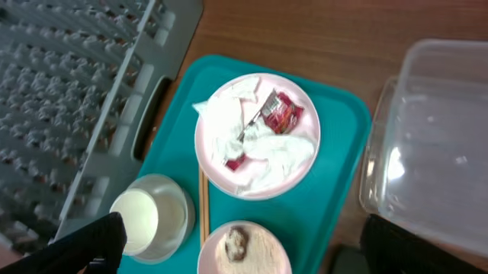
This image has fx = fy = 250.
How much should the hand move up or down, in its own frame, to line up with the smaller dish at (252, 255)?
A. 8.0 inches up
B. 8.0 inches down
B
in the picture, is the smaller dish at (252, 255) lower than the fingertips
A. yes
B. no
A
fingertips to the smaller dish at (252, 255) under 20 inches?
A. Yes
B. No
A
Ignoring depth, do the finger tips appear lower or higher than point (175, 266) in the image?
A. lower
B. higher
B
